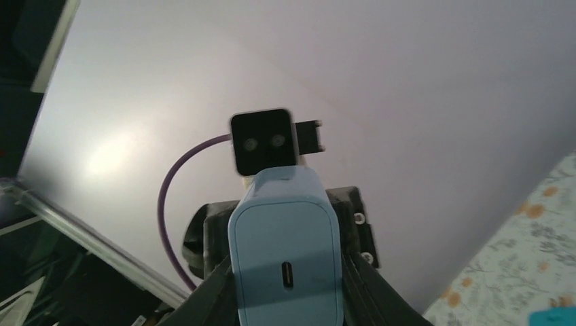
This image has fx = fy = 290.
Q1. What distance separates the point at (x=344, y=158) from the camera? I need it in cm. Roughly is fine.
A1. 59

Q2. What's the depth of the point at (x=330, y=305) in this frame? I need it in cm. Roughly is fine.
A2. 8

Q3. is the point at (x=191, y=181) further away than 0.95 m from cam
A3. no

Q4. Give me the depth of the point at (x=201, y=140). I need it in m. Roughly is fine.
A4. 0.62

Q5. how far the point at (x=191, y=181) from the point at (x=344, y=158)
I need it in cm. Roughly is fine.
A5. 33

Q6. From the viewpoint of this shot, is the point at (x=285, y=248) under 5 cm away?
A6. no

